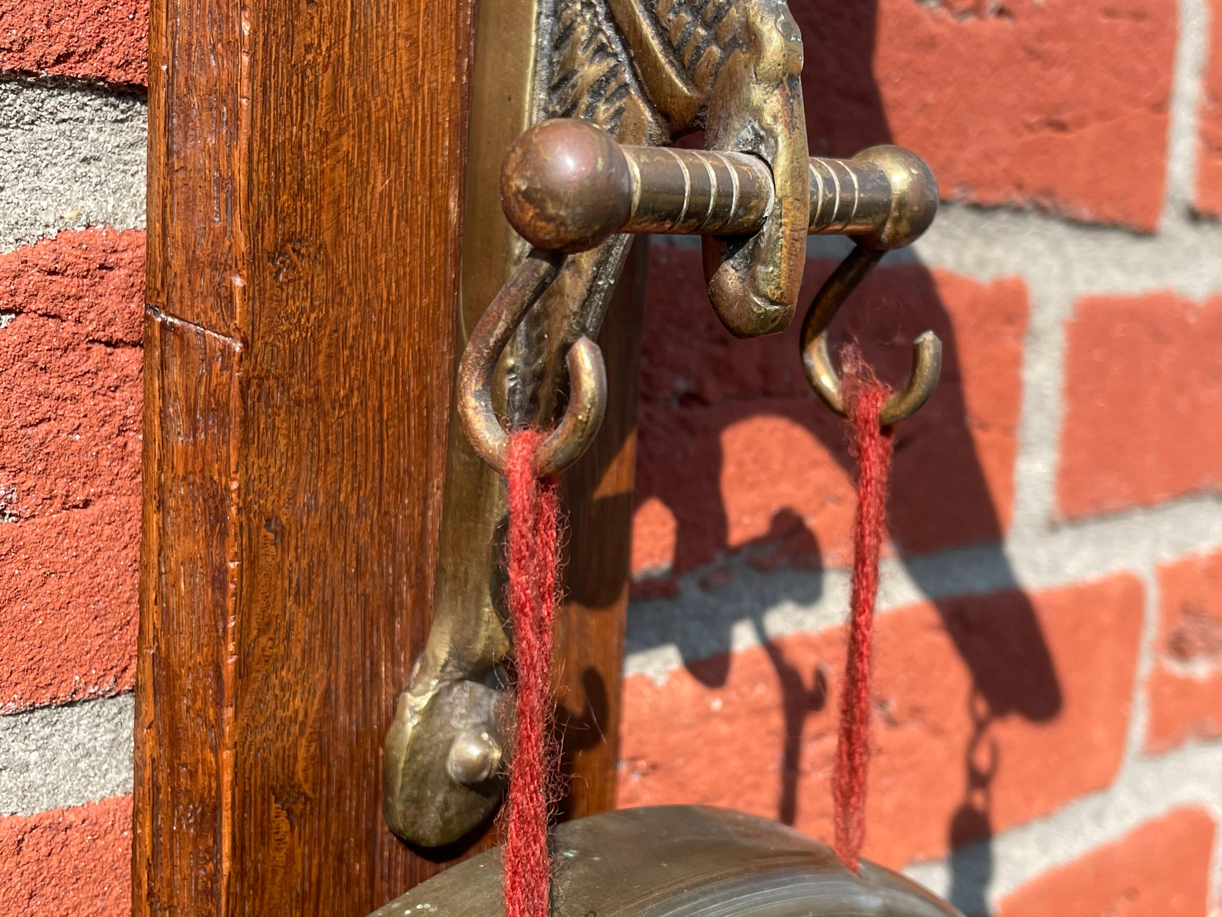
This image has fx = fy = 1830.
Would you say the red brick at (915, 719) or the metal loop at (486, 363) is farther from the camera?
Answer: the red brick
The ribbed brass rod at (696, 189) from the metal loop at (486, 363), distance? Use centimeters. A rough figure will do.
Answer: 5 centimeters
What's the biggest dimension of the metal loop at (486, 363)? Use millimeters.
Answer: 42 millimeters
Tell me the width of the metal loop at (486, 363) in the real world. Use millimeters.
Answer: 29 millimeters
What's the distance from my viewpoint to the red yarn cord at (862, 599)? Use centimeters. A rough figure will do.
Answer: 44 centimeters
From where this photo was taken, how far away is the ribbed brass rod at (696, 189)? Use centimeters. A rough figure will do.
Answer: 36 centimeters
